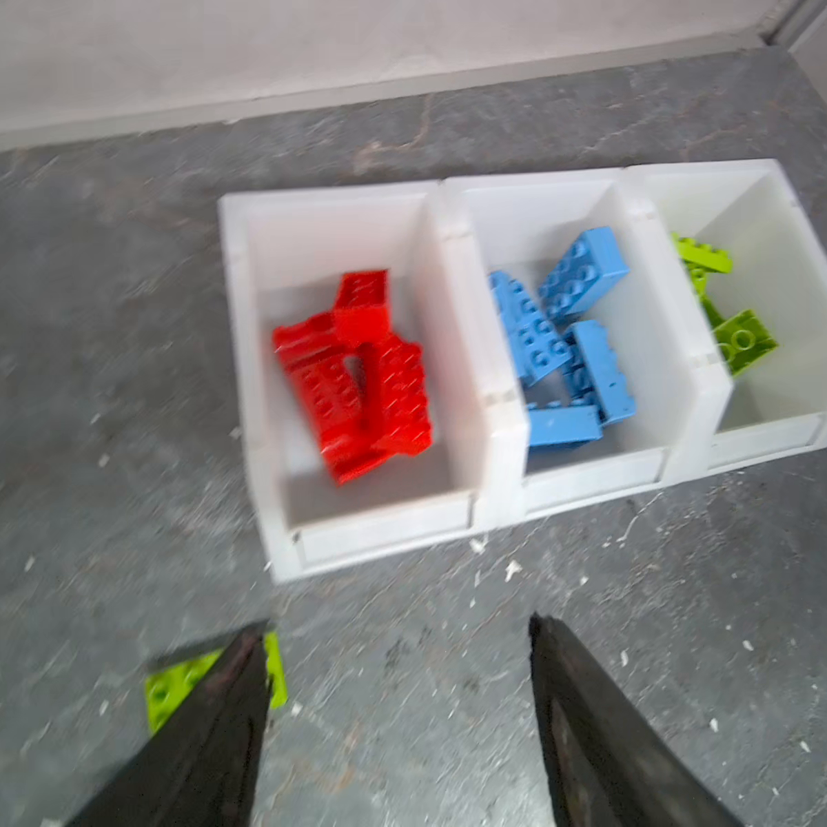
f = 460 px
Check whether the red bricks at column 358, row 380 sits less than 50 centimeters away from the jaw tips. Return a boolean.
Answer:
true
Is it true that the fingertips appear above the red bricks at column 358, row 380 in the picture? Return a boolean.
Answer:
false
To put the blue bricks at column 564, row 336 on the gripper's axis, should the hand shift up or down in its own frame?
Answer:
down
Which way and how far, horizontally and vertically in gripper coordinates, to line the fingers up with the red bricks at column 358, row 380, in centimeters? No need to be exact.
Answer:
left by 2 centimeters and down by 3 centimeters
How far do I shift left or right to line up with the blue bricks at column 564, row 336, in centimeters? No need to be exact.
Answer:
right by 11 centimeters
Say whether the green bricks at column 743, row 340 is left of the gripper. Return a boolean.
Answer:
false
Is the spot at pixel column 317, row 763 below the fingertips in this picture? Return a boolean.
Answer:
true
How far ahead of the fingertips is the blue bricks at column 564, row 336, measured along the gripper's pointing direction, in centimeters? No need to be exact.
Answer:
24 centimeters
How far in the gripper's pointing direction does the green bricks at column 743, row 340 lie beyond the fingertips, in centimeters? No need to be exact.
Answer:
24 centimeters
